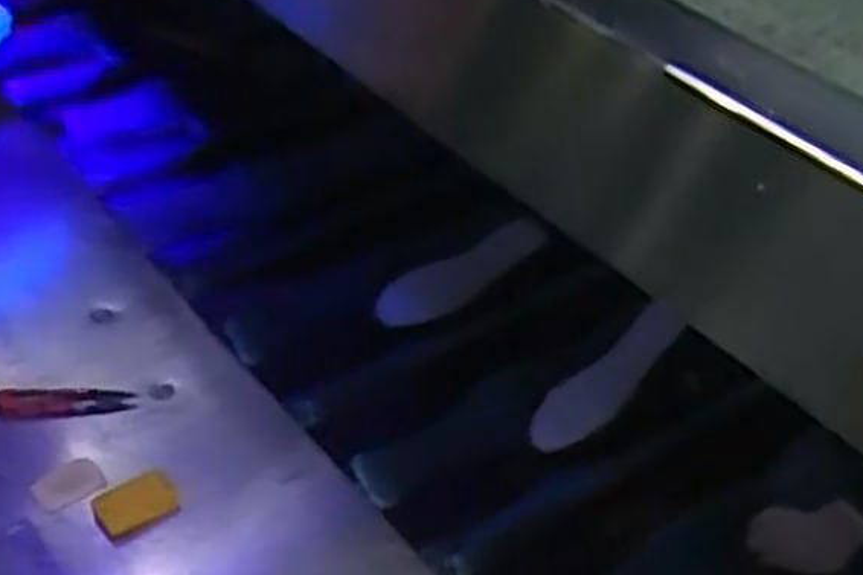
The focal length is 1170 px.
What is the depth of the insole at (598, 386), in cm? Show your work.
Opposite edges: (534, 447), (680, 318)
Physical span: about 15.5 cm
Span in pixels = sqrt((680 - 534)^2 + (447 - 318)^2) = 195 px
Distance = focal length * physical span / span in pixels = 1170 * 15.5 / 195 = 93.0 cm
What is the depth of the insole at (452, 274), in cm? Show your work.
Opposite edges: (378, 318), (546, 235)
Physical span: about 16.7 cm
Span in pixels = sqrt((546 - 378)^2 + (318 - 235)^2) = 187 px
Distance = focal length * physical span / span in pixels = 1170 * 16.7 / 187 = 104.5 cm
